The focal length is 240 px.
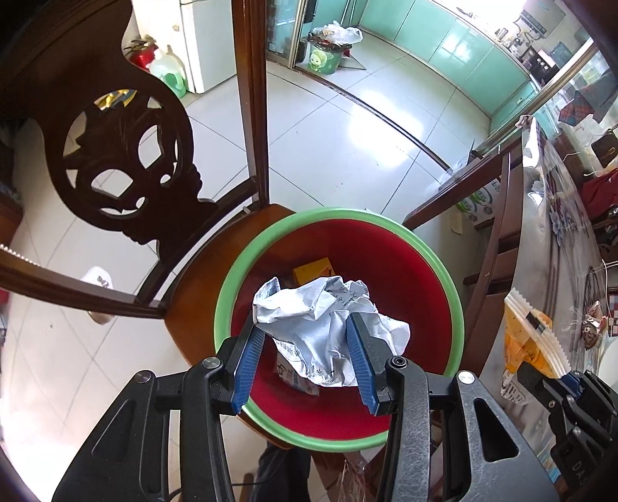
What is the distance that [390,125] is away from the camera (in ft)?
3.892

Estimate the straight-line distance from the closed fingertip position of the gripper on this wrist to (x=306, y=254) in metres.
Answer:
0.179

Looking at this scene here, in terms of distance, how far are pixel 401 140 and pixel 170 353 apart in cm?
154.0

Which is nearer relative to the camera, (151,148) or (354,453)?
(354,453)

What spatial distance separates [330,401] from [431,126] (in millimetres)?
1670

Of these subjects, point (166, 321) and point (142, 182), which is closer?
point (142, 182)

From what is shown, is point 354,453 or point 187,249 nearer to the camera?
point 354,453

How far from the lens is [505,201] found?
33.0 centimetres

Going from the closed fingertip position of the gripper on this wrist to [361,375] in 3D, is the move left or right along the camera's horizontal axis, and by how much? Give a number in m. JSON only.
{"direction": "right", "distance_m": 0.022}

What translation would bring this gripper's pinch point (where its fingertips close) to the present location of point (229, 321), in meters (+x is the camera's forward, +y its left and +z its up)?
(0.052, 0.062, -0.021)

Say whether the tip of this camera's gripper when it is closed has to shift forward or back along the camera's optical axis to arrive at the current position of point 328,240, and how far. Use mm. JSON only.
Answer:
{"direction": "forward", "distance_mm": 148}

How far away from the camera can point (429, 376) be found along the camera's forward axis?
7.1 cm

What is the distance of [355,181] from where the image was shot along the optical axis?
1032 mm

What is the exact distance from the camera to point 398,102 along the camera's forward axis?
4.184 feet

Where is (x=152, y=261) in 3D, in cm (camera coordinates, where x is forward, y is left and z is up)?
(81.0, 61.1, -3.0)

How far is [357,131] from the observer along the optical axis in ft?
3.687

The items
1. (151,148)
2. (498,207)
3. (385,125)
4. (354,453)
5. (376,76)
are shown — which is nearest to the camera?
(354,453)

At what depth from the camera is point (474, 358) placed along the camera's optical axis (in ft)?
0.655

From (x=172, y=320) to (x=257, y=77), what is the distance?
1.457ft

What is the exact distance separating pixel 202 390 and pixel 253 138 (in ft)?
1.082

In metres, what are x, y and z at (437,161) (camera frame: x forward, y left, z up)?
(1.180, -0.793, 0.550)

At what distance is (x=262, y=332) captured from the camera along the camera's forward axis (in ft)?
0.336

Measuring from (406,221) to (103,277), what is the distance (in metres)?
1.071

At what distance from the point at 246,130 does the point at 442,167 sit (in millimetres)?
1298

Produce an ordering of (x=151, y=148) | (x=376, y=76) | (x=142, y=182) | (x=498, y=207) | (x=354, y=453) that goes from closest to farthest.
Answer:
(x=142, y=182), (x=354, y=453), (x=498, y=207), (x=151, y=148), (x=376, y=76)

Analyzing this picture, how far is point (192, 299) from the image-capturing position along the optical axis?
1.408 feet

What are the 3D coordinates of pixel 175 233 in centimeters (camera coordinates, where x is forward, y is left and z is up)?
(32.3, 19.8, 3.2)
